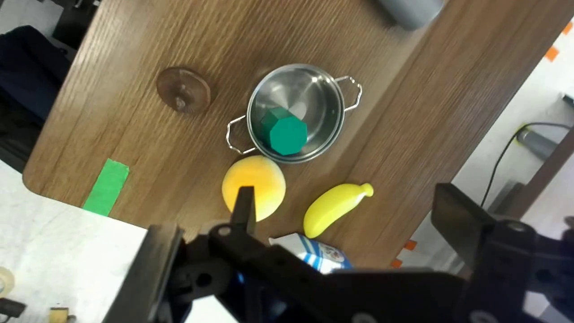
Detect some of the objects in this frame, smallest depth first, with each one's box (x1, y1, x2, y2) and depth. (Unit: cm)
brown wooden disc: [157, 67, 211, 113], 27.7 cm
green hexagonal block: [261, 107, 307, 155], 29.8 cm
green tape strip: [83, 159, 129, 216], 31.6 cm
silver metal pot: [226, 64, 362, 163], 33.2 cm
yellow banana: [304, 183, 374, 238], 37.3 cm
gray cylinder: [516, 128, 558, 161], 132.5 cm

